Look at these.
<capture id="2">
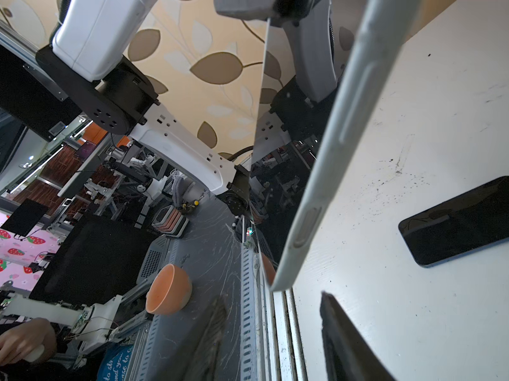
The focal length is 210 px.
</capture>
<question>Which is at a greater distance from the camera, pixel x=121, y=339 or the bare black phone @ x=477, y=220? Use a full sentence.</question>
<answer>As for pixel x=121, y=339 and the bare black phone @ x=477, y=220, the farther away is pixel x=121, y=339.</answer>
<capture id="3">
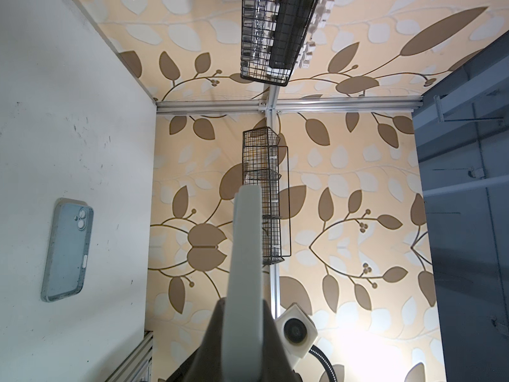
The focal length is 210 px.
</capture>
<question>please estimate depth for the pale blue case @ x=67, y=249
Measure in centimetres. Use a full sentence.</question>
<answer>The pale blue case @ x=67, y=249 sits 35.2 cm from the camera.</answer>
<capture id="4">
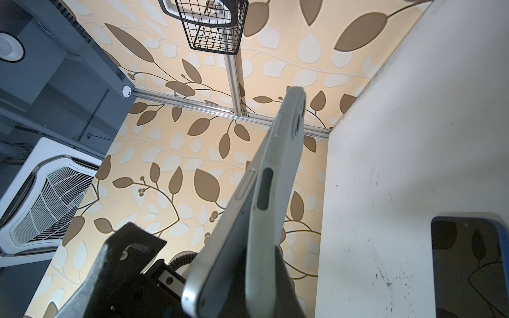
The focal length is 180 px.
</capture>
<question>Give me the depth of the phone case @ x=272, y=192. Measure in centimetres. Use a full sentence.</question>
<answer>The camera's distance to the phone case @ x=272, y=192 comes out to 8.2 cm.</answer>
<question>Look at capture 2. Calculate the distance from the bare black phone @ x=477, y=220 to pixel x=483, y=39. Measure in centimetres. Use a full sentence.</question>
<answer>In the real scene, the bare black phone @ x=477, y=220 and pixel x=483, y=39 are separated by 36.4 cm, point to point.</answer>
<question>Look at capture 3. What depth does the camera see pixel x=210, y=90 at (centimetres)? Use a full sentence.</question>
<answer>In camera coordinates, pixel x=210, y=90 has a depth of 71.0 cm.</answer>
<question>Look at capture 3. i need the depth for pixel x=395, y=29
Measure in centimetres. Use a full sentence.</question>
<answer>The estimated depth of pixel x=395, y=29 from the camera is 52.1 cm.</answer>
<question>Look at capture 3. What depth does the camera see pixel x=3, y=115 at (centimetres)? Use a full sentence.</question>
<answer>The estimated depth of pixel x=3, y=115 from the camera is 25.8 cm.</answer>
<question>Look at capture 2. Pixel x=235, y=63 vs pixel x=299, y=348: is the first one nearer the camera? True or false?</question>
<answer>false</answer>
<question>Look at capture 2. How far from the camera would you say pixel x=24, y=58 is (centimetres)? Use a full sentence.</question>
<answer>The camera sees pixel x=24, y=58 at a depth of 58.7 cm.</answer>
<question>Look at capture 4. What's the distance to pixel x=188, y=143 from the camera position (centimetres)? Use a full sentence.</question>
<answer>Pixel x=188, y=143 has a depth from the camera of 79.1 cm.</answer>
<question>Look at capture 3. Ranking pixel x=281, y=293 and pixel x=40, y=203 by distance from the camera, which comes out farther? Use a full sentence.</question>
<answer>Of the pair pixel x=281, y=293 and pixel x=40, y=203, the one farther out is pixel x=281, y=293.</answer>
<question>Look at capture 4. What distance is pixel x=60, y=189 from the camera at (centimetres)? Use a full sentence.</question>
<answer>The distance between the lens and pixel x=60, y=189 is 145.0 cm.</answer>
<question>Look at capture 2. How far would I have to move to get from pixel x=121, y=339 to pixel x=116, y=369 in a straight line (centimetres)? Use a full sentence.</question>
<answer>From pixel x=121, y=339 to pixel x=116, y=369 it is 8.4 cm.</answer>
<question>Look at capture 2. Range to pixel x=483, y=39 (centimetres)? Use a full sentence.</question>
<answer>Looking through the camera, pixel x=483, y=39 is about 37.2 cm away.</answer>
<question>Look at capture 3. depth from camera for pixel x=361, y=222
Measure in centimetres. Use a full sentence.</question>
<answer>From the lens, pixel x=361, y=222 is about 75.3 cm away.</answer>
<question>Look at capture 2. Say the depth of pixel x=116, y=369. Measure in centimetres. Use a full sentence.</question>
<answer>The camera is separated from pixel x=116, y=369 by 75.9 cm.</answer>
